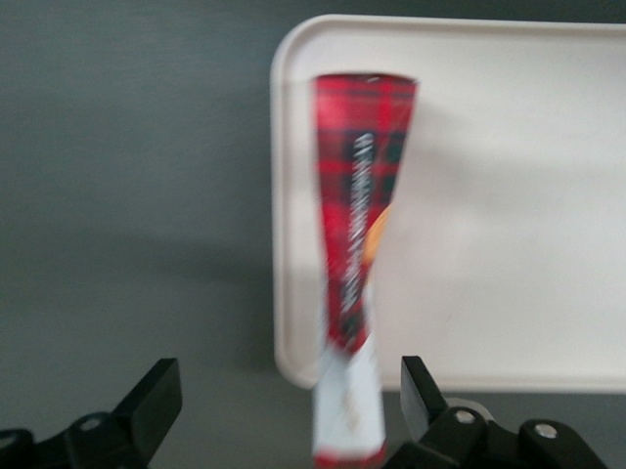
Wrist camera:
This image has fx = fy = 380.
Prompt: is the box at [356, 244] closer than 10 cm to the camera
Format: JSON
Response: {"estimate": false}

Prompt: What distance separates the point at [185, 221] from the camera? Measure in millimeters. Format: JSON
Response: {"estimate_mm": 266}

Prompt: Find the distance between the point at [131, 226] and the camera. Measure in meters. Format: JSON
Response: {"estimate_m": 0.267}

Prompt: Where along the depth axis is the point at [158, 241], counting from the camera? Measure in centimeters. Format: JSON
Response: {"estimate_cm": 27.1}

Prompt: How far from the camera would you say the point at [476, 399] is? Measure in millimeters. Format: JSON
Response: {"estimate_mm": 321}

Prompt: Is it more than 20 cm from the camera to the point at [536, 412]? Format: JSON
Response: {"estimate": true}

